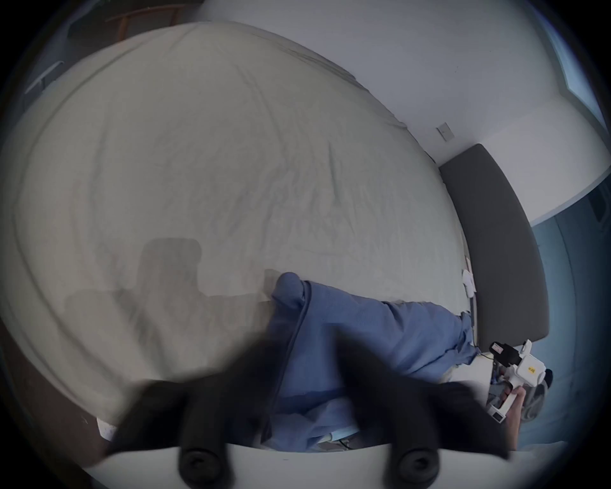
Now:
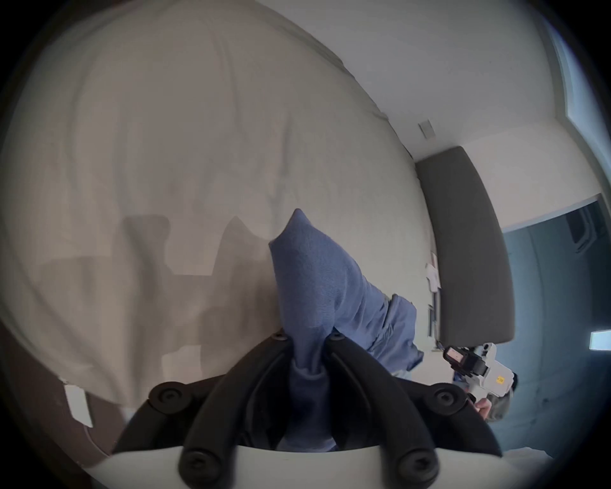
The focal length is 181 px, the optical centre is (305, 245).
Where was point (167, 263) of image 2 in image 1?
[203, 287]
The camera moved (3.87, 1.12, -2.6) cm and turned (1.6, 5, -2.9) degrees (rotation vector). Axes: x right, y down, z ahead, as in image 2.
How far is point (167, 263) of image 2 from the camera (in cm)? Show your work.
In image 1: (203, 287)
Lens distortion: too large to triangulate
Depth ≈ 12.2 cm
